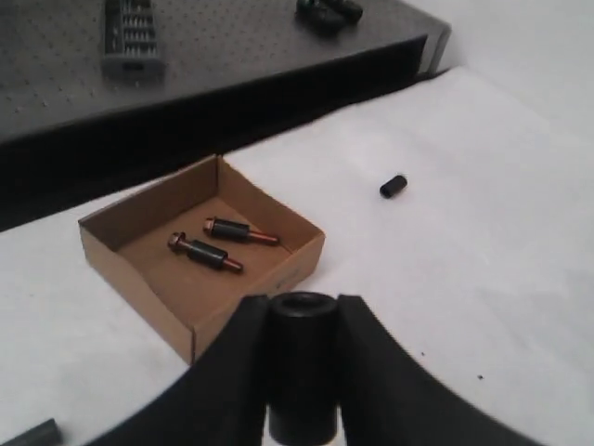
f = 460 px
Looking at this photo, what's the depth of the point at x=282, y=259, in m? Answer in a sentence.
The point at x=282, y=259 appears at a camera distance of 0.446m.
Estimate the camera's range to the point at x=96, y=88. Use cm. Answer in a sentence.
In this image, the depth of the point at x=96, y=88 is roughly 53.2cm.
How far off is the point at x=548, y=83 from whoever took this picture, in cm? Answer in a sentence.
The depth of the point at x=548, y=83 is 72.7cm.
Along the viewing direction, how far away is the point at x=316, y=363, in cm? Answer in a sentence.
In this image, the depth of the point at x=316, y=363 is roughly 9.5cm.
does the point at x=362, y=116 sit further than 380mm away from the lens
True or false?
True
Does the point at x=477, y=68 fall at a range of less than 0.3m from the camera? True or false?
False
